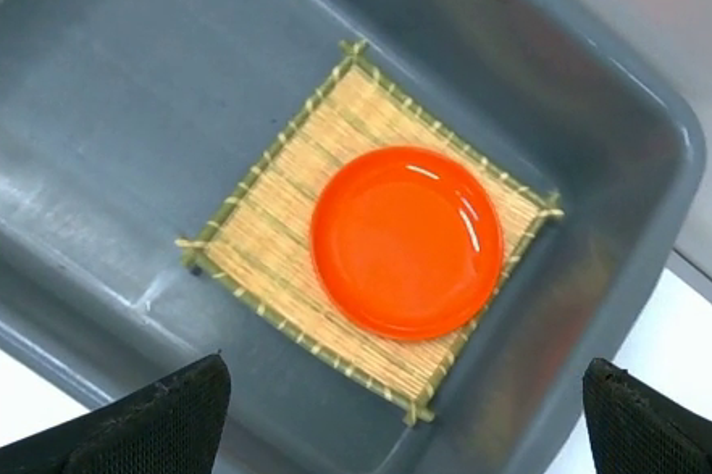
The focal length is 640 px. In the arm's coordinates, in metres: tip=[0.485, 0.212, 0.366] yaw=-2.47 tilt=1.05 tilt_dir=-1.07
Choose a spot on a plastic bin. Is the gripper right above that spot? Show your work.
Plastic bin: at (104, 58)
Spot straight below the gripper: (297, 382)
Error right in the picture ≈ -0.149 m
Error up in the picture ≈ 0.235 m
Picture right, in the arm's axes = (cos(yaw), sin(yaw)) = (cos(-2.47), sin(-2.47)) = (-0.783, -0.622)
Picture up, in the arm's axes = (-sin(yaw), cos(yaw)) = (0.622, -0.783)
Move = error right · picture right + error up · picture up = -0.149 · (-0.783, -0.622) + 0.235 · (0.622, -0.783) = (0.263, -0.091) m
New position = tip + move = (0.485, 0.212) + (0.263, -0.091) = (0.748, 0.121) m
Distance to move = √(0.263² + (-0.091)²) = 0.278 m
Lined up (within 0.02 m)? 0.278 ≥ 0.02, so no
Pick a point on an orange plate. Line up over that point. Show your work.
Orange plate: at (406, 228)
Spot straight below the gripper: (297, 382)
Error right in the picture ≈ 0.078 m
Error up in the picture ≈ 0.119 m
Picture right, in the arm's axes = (cos(yaw), sin(yaw)) = (cos(-2.47), sin(-2.47)) = (-0.783, -0.622)
Picture up, in the arm's axes = (-sin(yaw), cos(yaw)) = (0.622, -0.783)
Move = error right · picture right + error up · picture up = 0.078 · (-0.783, -0.622) + 0.119 · (0.622, -0.783) = (0.013, -0.142) m
New position = tip + move = (0.485, 0.212) + (0.013, -0.142) = (0.498, 0.070) m
Distance to move = √(0.013² + (-0.142)²) = 0.143 m
Lined up before the move (within 0.02 m)? 0.143 ≥ 0.02, so no
